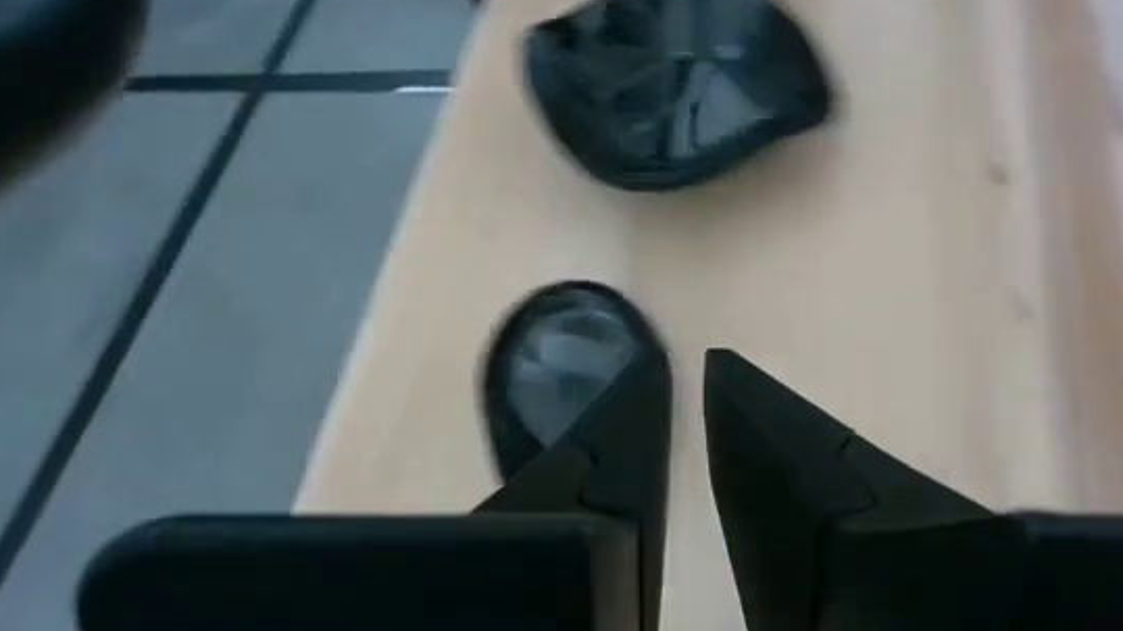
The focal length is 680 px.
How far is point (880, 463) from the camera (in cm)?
6.8
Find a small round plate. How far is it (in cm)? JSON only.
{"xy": [565, 359], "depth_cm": 19.3}
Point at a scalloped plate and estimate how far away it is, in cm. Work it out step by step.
Pixel: (676, 76)
Edge pixels: (557, 135), (791, 21)
Apparent size = sqrt((791 - 557)**2 + (135 - 21)**2) = 260 px
Real size ~ 8.4 cm
Distance = focal length * real size / apparent size = 680 * 8.4 / 260 = 22.0 cm
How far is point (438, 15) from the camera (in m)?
2.003
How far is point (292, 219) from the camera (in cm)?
173.1
